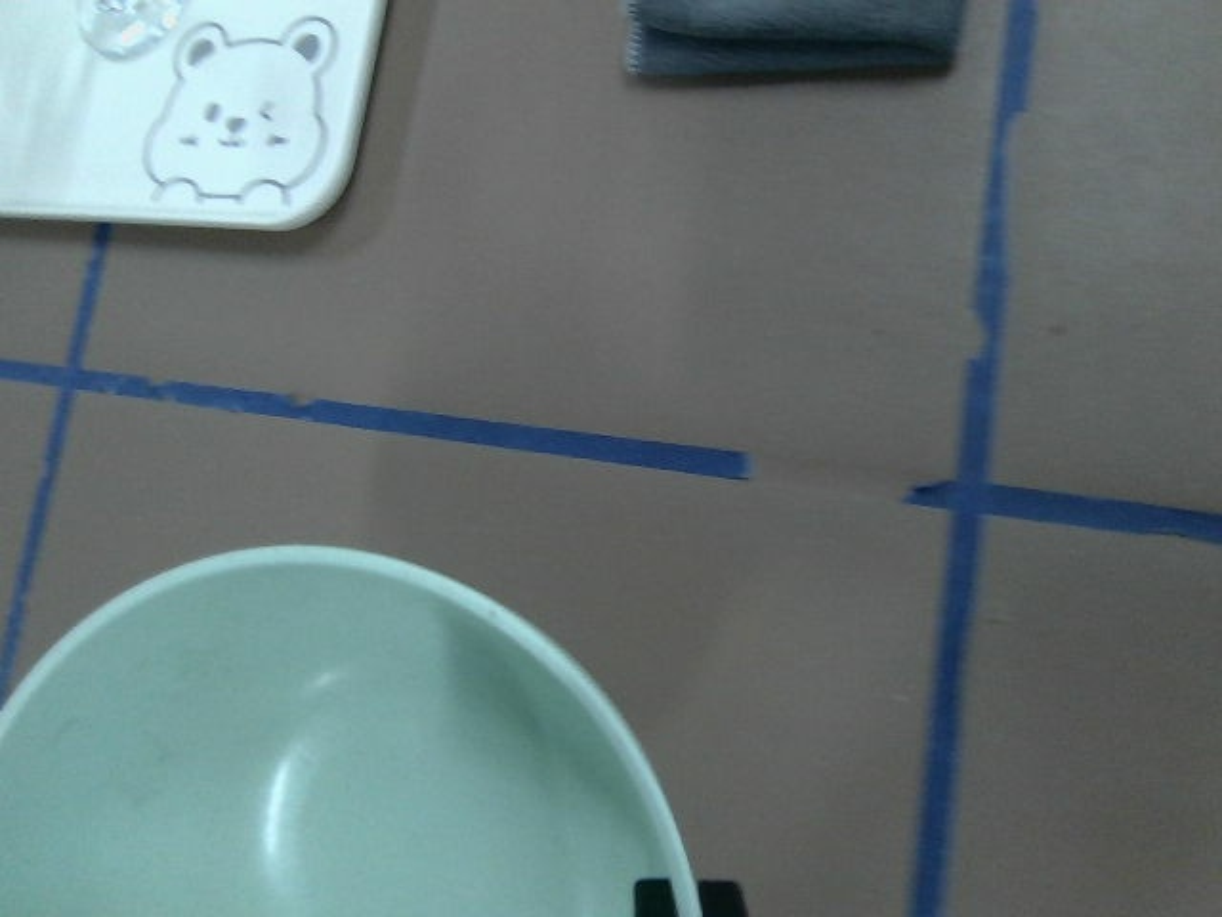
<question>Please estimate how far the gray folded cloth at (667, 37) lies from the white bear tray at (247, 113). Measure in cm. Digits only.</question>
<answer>20.1</answer>
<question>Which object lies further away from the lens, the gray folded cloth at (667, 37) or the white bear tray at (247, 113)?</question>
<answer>white bear tray</answer>
